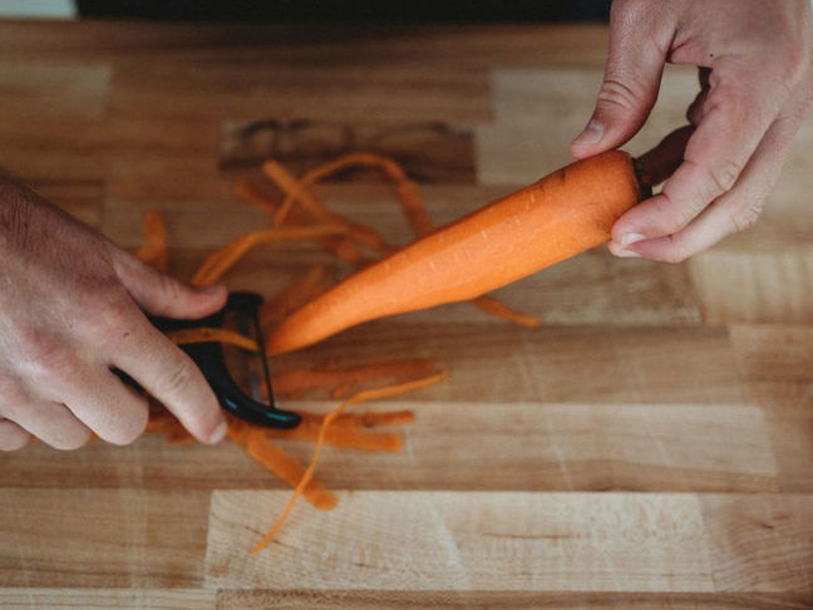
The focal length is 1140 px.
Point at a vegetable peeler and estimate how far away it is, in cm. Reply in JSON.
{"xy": [220, 368], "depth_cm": 55.9}
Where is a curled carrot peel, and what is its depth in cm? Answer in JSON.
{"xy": [321, 443], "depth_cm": 57.2}
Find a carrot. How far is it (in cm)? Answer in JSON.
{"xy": [478, 251], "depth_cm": 53.5}
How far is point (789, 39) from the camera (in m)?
0.482
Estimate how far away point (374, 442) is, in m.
0.580
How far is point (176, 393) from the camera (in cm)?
52.6
